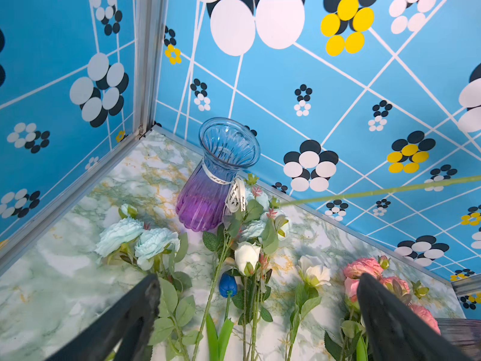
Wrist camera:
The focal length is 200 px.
If this image were a map with north pointing down, which of the stem at (225, 245) or the vase at (207, 178) would lie further north?

the stem

Would pushing the stem at (225, 245) toward the gripper mean moving it rightward in the camera's view?

yes

Taking image rows numbered from the bottom, is the row of the vase at (207, 178) minus the row of the small blue flower at (228, 285) positive or negative?

positive

